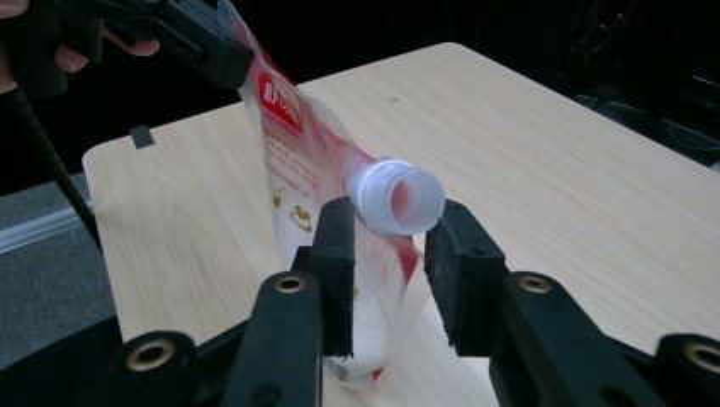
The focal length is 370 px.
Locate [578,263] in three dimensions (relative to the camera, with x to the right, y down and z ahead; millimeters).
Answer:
(195, 54, 327)

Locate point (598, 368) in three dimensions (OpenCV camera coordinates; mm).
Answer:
(32, 22, 49)

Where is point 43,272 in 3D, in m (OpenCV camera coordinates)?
(-0.866, 0.190, 1.004)

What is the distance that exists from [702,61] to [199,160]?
181.3 cm

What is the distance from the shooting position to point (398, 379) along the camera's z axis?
0.844ft

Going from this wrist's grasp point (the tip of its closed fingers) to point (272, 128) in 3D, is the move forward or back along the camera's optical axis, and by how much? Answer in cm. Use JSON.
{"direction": "forward", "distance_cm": 6.0}

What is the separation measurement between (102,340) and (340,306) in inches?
15.51

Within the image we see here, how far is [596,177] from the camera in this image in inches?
16.11

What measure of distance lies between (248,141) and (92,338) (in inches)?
10.18

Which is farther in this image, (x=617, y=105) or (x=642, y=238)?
(x=617, y=105)

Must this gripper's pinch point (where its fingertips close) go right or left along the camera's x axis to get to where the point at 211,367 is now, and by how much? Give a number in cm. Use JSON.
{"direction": "left", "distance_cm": 3.3}

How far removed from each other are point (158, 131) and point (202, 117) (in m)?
0.055

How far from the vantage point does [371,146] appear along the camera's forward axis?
0.439m

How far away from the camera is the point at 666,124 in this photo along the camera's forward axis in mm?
1509

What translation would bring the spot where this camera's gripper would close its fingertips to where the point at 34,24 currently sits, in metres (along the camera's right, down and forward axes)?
(-0.175, -0.098, 0.075)

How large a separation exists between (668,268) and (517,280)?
0.357 meters

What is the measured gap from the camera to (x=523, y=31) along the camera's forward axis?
1384mm

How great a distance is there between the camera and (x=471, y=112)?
1.625 feet

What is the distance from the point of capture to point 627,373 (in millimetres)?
48

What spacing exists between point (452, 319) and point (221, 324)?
250 mm

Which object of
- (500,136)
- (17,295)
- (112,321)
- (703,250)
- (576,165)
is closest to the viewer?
(703,250)

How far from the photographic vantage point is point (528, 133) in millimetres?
465

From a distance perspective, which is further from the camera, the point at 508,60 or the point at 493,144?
the point at 508,60

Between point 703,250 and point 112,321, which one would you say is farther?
point 112,321

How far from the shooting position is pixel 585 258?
33.1 cm

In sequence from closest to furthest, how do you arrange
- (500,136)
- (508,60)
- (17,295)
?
(500,136) → (17,295) → (508,60)

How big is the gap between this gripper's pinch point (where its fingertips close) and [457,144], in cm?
35.7
